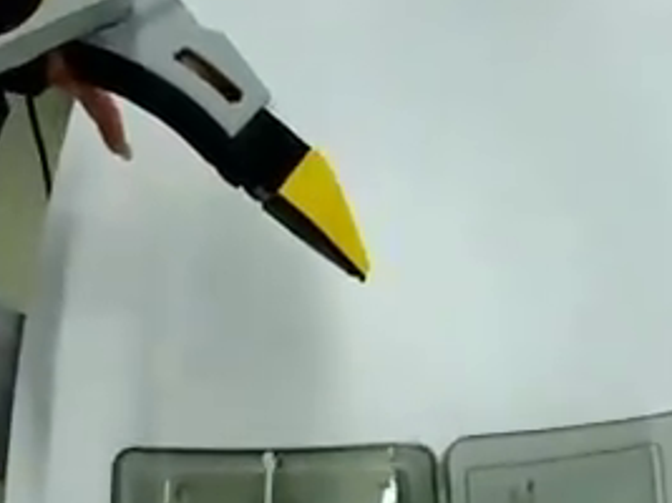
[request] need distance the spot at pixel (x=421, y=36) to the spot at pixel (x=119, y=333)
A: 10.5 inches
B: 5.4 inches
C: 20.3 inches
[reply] A
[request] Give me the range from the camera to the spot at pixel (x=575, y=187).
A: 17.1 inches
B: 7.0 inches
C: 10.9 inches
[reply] C
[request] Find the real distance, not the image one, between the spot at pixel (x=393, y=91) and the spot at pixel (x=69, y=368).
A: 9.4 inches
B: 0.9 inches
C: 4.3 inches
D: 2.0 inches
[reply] A
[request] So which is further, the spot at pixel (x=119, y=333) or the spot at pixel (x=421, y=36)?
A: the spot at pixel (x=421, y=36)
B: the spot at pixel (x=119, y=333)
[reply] A
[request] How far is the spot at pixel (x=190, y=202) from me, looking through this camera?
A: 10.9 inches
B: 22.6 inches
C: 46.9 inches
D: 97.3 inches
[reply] A
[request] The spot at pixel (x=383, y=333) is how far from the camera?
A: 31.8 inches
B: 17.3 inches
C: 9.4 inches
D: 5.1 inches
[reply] C
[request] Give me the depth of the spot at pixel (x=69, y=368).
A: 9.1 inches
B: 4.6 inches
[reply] A
